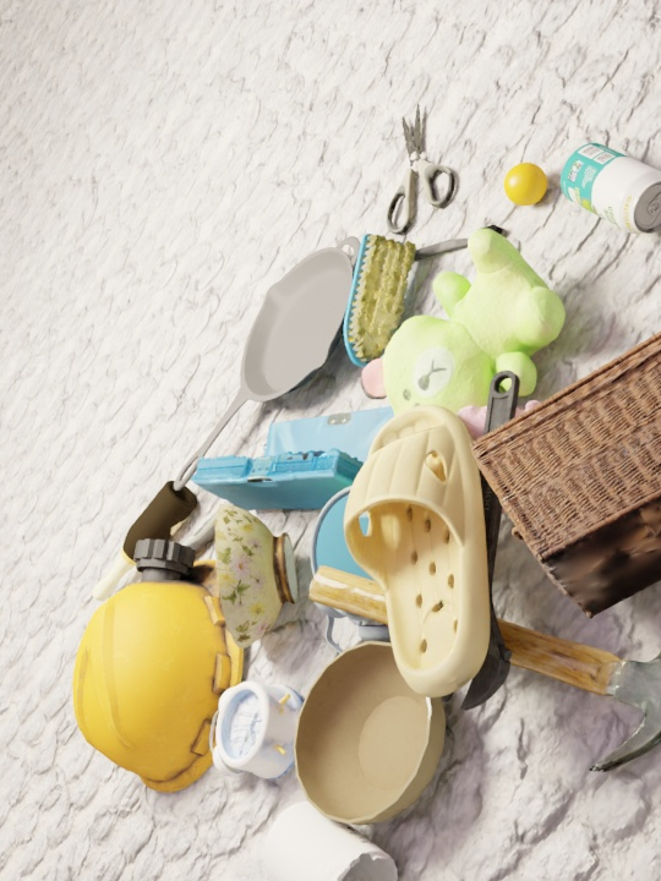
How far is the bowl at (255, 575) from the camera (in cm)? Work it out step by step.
Edge pixels: (241, 509), (241, 648)
True size ≈ 13.9 cm
Size in the image = 648 − 509 = 139 px
Focal length ≈ 1120 px
Distance = focal length × true size ÷ size in the image = 1120 × 13.9 ÷ 139 = 112.0 cm
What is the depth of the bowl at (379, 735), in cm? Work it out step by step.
Edge pixels: (370, 643), (370, 824)
True size ≈ 15.4 cm
Size in the image = 824 − 643 = 181 px
Distance = focal length × true size ÷ size in the image = 1120 × 15.4 ÷ 181 = 95.3 cm
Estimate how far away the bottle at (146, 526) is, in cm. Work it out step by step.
Edge pixels: (187, 487), (97, 600)
True size ≈ 17.3 cm
Size in the image = √((187 − 97)² + (600 − 487)²) = 144 px
Distance = focal length × true size ÷ size in the image = 1120 × 17.3 ÷ 144 = 134.6 cm
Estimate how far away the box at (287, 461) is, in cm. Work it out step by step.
Edge pixels: (193, 480), (391, 410)
True size ≈ 21.4 cm
Size in the image = √((391 − 193)² + (480 − 410)²) = 210 px
Distance = focal length × true size ÷ size in the image = 1120 × 21.4 ÷ 210 = 114.1 cm
